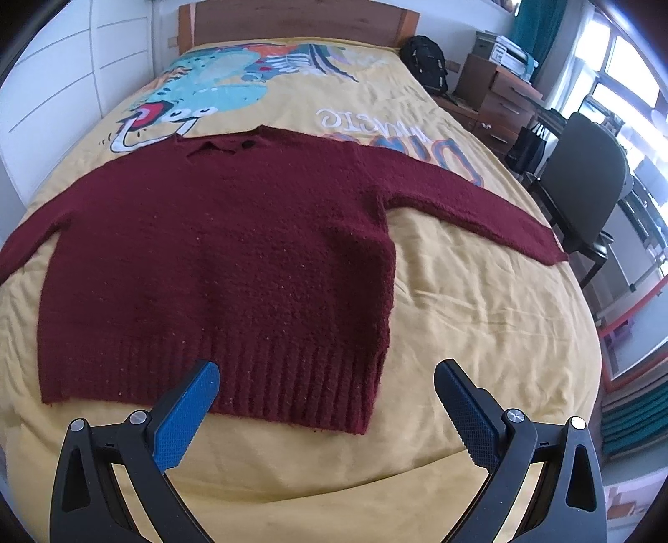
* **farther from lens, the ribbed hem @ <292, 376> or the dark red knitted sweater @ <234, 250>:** dark red knitted sweater
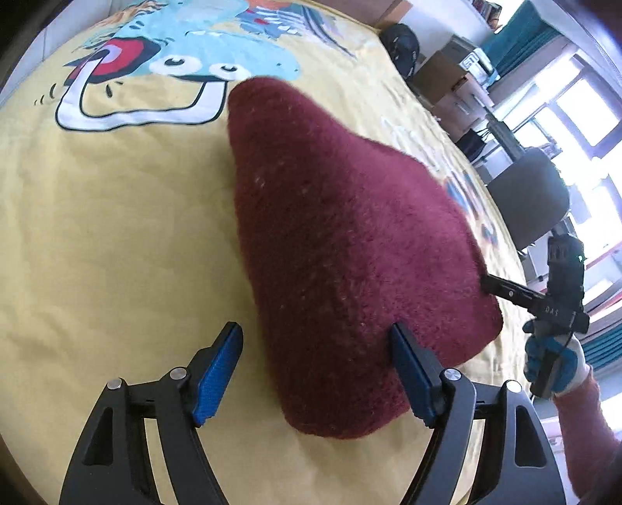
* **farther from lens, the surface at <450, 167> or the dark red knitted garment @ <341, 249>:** surface at <450, 167>
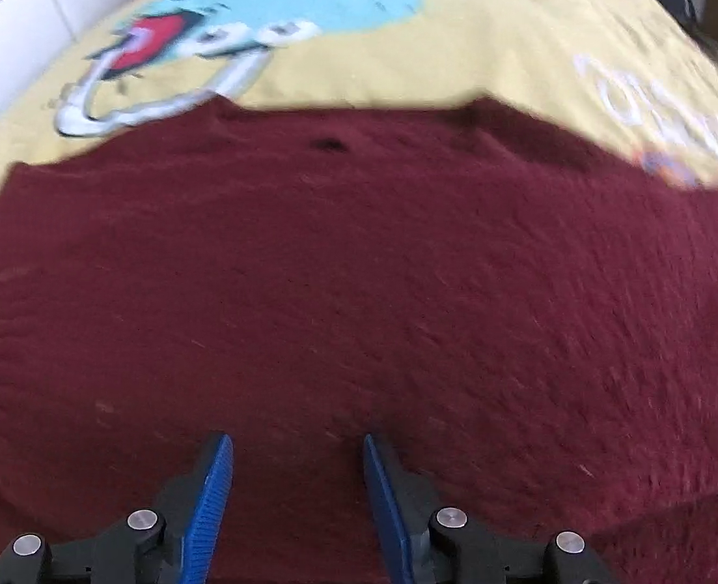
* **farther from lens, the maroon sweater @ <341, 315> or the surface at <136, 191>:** surface at <136, 191>
